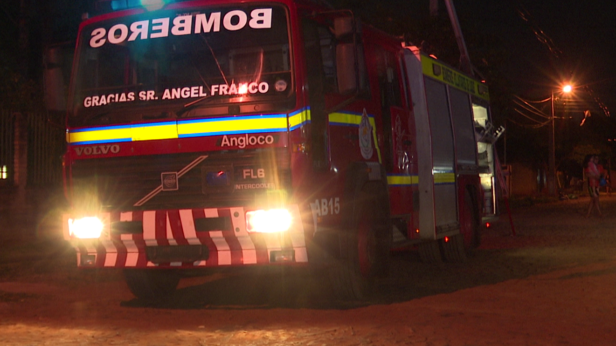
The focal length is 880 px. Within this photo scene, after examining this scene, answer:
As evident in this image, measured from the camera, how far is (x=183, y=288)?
11.5 meters

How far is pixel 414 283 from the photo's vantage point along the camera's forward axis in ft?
37.5

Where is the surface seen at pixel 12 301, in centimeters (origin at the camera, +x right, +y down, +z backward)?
(-349, 152, -1033)

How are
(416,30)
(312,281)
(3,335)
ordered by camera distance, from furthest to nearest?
1. (416,30)
2. (312,281)
3. (3,335)

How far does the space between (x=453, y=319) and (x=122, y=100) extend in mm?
3885

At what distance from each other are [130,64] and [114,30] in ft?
1.51

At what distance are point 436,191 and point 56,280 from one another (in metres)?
5.46

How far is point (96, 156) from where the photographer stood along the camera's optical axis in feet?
28.8

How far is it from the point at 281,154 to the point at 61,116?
16.6 ft

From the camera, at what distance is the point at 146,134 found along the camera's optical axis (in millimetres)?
8557

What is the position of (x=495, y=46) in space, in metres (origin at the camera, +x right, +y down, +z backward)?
(5.98, -4.05, -27.94)

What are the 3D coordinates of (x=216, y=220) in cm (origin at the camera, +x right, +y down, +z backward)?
(-87, 46, -836)

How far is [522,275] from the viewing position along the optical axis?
467 inches

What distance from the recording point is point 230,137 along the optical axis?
8258 millimetres

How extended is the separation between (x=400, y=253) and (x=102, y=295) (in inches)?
254

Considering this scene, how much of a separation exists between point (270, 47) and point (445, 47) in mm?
18390

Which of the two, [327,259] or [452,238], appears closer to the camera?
[327,259]

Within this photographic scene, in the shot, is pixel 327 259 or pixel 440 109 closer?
pixel 327 259

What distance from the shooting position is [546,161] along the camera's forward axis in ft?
217

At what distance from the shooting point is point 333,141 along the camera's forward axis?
8741mm

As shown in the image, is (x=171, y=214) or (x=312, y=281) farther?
(x=312, y=281)

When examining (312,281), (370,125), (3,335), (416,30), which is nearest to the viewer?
(3,335)

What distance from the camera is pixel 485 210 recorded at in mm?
15052
